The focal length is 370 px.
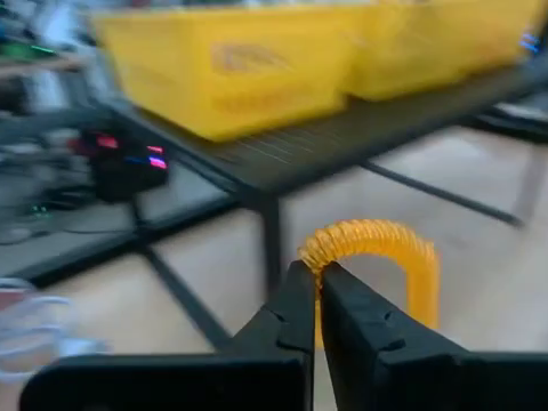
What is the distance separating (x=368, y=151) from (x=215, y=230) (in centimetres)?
26.0

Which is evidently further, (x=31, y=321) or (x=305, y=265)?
(x=31, y=321)

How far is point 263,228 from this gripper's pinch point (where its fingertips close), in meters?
0.05

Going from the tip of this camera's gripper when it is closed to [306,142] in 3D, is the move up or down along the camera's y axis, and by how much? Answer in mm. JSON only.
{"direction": "up", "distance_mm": 52}

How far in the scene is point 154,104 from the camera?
219 mm

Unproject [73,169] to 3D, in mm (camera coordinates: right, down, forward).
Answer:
(-1393, -250, 2588)

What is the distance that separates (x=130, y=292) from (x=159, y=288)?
0.079 feet

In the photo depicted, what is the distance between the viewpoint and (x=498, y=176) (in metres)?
0.48

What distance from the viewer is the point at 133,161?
2.38 m

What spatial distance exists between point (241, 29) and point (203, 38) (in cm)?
1.7

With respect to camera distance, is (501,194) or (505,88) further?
(501,194)

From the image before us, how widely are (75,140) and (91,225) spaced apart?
1.856 feet

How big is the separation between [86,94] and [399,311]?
2.70m

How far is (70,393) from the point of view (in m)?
0.04

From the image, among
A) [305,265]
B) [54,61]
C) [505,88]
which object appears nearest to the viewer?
[305,265]

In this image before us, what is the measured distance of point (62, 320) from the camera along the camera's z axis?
0.975 feet

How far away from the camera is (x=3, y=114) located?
240.3 centimetres

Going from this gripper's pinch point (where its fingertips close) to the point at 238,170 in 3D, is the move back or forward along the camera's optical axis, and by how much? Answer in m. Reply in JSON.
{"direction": "forward", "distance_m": 0.048}

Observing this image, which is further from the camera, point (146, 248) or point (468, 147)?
point (468, 147)

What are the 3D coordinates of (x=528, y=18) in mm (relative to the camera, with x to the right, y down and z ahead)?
(214, -158, 306)

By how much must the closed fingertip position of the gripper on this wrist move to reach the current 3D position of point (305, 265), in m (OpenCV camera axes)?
(-0.004, -0.004, -0.008)

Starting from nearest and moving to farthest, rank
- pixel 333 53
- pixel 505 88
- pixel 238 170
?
pixel 238 170 < pixel 333 53 < pixel 505 88

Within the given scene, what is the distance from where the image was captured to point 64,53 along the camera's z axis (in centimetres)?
235.3

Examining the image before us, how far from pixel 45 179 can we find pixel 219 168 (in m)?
2.91

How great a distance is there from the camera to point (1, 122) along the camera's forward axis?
226.3 centimetres

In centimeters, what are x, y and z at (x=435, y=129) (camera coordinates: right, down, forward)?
(9.2, -4.3, 20.8)

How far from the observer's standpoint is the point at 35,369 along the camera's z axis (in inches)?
9.51
